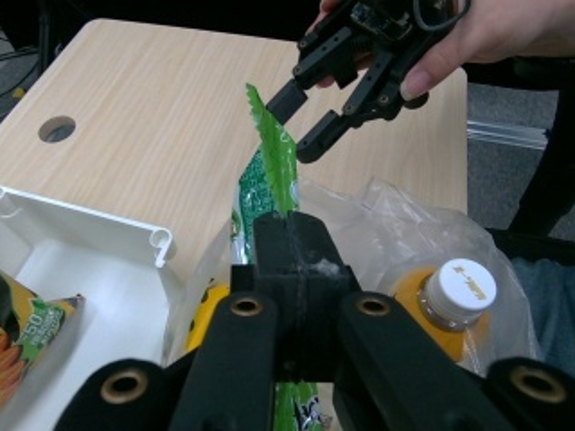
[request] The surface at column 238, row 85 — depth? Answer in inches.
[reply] Around 21.2 in.
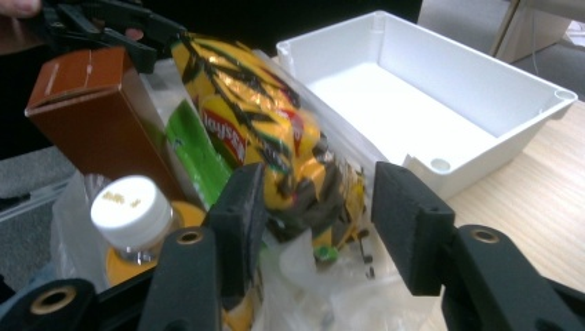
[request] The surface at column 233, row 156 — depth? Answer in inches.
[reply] Around 8.0 in.
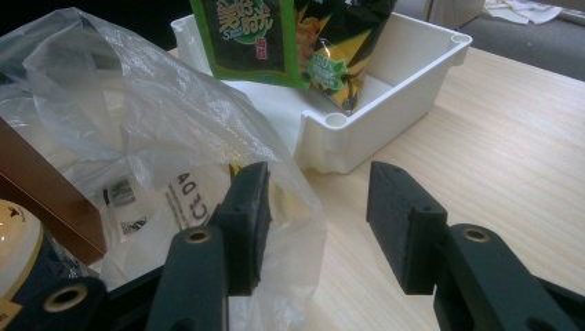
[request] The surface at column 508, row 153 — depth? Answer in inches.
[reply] Around 11.3 in.
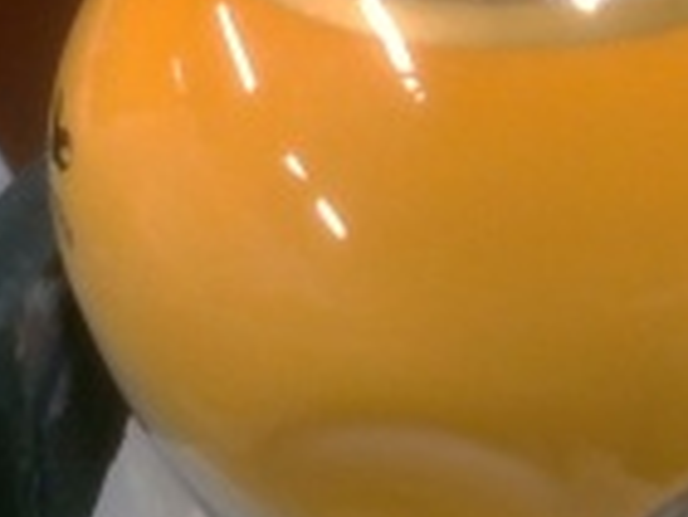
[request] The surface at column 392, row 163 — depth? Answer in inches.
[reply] Around 2.3 in.
